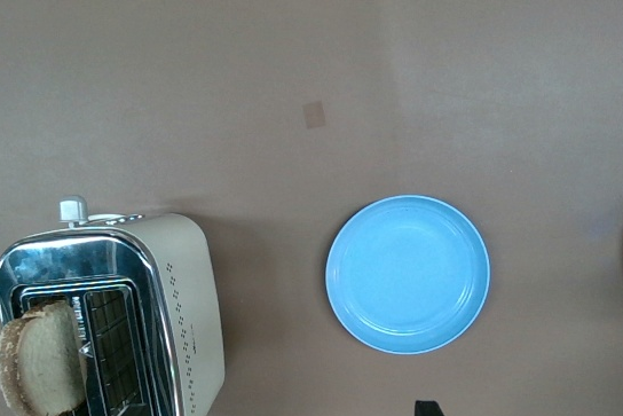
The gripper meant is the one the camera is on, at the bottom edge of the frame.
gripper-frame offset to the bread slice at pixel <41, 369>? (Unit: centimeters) 22 centimetres to the left / 6 centimetres down / 21 centimetres forward
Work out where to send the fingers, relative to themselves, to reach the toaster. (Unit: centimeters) 15 centimetres to the left / 1 centimetre up / 22 centimetres forward
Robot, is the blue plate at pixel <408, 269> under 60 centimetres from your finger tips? Yes
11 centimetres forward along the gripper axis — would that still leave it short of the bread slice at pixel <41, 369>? Yes
